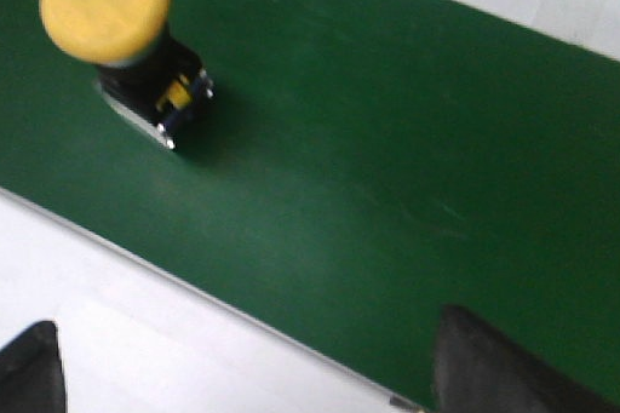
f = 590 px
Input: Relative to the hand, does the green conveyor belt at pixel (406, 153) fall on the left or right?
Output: Going by the photo, right.
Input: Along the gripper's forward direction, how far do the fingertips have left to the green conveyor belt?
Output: About 0.123 m, forward only.
